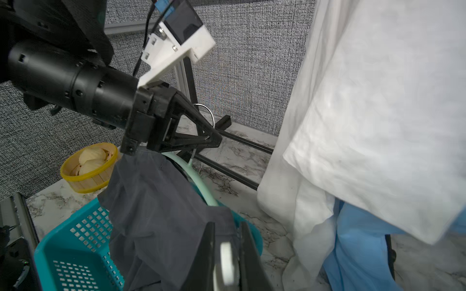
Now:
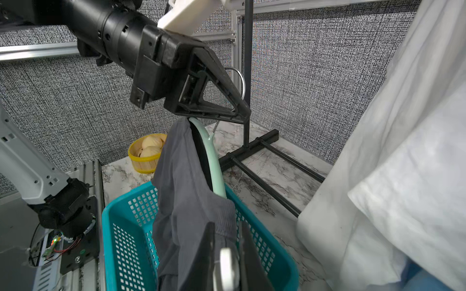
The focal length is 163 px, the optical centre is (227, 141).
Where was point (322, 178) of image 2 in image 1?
[272, 150]
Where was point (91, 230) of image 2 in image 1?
[24, 280]
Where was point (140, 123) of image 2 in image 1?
[72, 136]
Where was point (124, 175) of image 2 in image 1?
[61, 201]
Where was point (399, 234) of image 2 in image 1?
[317, 175]
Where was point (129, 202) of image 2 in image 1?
[73, 229]
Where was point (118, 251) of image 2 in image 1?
[66, 289]
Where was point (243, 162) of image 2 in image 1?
[201, 153]
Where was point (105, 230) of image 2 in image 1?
[43, 270]
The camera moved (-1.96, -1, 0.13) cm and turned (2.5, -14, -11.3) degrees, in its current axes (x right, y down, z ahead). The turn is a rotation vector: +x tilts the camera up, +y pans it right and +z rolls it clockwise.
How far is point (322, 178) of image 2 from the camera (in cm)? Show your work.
In image 1: (272, 150)
Lens distortion: small
With the camera's turn undone = (272, 150) rotated by (-2.5, 14, 11.3) degrees = (315, 172)
Disparity in x = 315 − 322 = -7 px, too small to triangulate
Depth ≈ 54.2 cm
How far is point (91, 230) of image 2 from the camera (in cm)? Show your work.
In image 1: (24, 280)
Lens distortion: small, but non-square pixels can throw off triangulation
Depth ≈ 43.4 cm
